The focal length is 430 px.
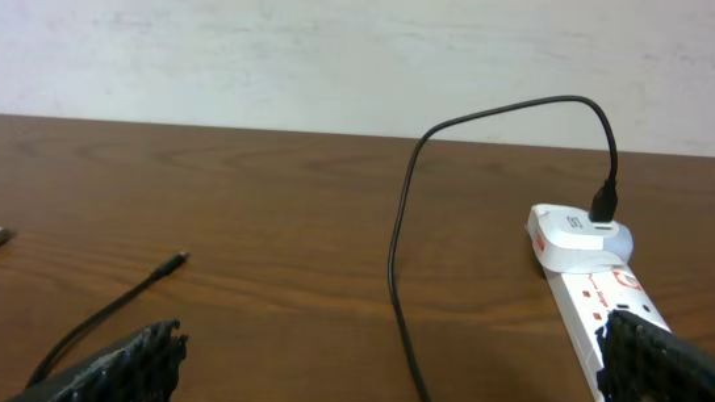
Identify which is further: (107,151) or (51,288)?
(107,151)

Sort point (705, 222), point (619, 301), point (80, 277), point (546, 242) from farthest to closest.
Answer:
point (705, 222), point (80, 277), point (546, 242), point (619, 301)

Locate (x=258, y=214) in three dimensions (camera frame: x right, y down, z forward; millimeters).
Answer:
(-101, 14, 442)

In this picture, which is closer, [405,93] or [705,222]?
[705,222]

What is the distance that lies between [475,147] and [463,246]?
229mm

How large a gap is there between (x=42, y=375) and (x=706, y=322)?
18.77 inches

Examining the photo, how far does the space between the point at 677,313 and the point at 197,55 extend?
0.611m

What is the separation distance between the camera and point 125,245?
0.402 meters

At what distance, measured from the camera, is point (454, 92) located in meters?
0.567

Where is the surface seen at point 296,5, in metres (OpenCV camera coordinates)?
(-0.076, -0.245, 0.540)

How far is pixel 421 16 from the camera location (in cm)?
52.6

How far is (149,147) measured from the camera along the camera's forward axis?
0.580 meters

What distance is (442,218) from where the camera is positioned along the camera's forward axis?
1.419 ft

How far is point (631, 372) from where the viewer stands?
0.239ft

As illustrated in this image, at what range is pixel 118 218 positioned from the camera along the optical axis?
0.438m

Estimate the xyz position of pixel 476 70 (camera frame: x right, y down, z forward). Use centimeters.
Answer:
(15.6, -17.1, 54.9)

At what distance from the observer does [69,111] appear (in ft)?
2.151

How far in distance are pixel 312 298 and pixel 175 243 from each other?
0.152 meters

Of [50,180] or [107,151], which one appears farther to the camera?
[107,151]

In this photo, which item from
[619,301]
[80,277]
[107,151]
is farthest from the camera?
[107,151]

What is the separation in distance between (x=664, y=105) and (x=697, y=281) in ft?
0.985

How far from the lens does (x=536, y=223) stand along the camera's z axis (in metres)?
0.359

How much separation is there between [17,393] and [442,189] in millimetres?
395
